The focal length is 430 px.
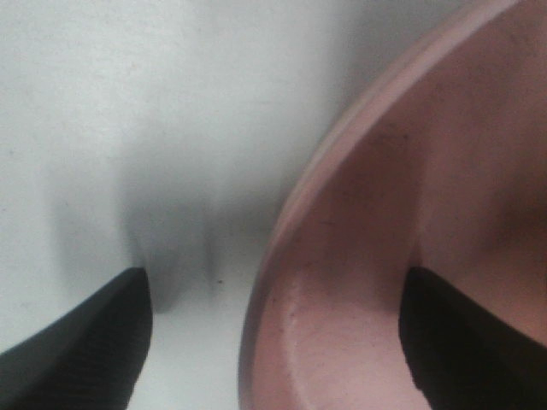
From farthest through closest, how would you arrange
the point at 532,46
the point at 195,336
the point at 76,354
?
the point at 195,336 → the point at 532,46 → the point at 76,354

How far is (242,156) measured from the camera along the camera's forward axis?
114mm

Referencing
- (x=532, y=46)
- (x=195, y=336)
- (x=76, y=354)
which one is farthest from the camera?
(x=195, y=336)

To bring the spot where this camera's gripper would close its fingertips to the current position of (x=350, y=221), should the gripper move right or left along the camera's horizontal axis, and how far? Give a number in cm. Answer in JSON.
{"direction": "right", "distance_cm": 2.0}

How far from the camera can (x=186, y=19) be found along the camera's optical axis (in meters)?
0.10

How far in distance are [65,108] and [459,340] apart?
0.10 m

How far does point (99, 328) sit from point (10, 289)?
0.05m

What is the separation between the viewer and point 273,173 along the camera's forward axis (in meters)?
0.12

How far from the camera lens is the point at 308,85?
10.9 cm

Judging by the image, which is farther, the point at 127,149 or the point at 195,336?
the point at 195,336

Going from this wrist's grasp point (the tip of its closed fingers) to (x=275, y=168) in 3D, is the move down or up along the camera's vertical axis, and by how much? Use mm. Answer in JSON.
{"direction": "up", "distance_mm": 37}

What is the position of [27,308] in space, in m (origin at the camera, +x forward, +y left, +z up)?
(0.125, 0.071, -0.035)

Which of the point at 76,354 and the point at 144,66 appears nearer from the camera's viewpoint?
the point at 76,354

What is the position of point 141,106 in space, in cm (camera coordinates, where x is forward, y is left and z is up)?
(10.8, 3.3, 2.1)

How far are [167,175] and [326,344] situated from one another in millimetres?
67

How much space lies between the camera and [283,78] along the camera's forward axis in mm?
108

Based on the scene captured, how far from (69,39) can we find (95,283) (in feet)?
0.22

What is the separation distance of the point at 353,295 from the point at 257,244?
0.101ft

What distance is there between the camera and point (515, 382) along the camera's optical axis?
0.229 ft

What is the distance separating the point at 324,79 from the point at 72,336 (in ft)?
0.26

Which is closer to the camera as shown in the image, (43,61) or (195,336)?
(43,61)

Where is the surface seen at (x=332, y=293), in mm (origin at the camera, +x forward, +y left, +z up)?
(119, -16, -29)

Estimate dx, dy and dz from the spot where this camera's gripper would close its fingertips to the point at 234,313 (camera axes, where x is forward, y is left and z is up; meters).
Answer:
(0.010, 0.012, -0.007)

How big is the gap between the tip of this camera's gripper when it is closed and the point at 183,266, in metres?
0.03

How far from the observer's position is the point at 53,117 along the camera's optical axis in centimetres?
10.7

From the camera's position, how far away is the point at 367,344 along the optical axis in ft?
0.42

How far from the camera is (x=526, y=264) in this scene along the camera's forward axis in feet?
0.39
